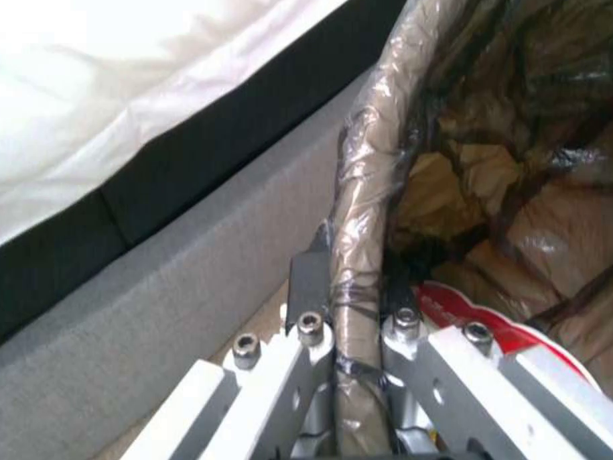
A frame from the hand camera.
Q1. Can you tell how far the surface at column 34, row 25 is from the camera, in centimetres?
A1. It's about 23.8 cm away.

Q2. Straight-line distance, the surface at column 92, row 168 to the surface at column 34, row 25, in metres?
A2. ~0.106 m

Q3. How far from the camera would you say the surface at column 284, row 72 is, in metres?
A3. That's 0.492 m.

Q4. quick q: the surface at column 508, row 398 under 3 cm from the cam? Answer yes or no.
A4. No

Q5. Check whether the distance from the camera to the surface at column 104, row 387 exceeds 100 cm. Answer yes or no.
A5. No

